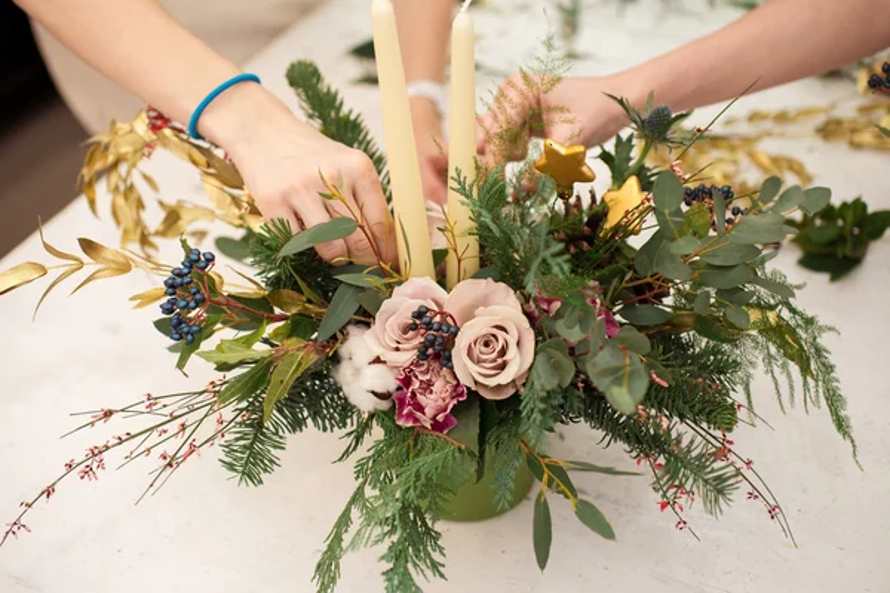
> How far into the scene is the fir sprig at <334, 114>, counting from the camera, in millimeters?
905 mm from the camera.
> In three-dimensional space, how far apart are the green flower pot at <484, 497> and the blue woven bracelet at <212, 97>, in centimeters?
Close to 34.1 cm.
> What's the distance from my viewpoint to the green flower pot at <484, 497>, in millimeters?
Estimated at 794 mm.
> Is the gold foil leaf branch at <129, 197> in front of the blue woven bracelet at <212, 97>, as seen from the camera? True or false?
False
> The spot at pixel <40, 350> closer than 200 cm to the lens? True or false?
True
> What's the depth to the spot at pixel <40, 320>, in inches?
38.8 in, roughly.
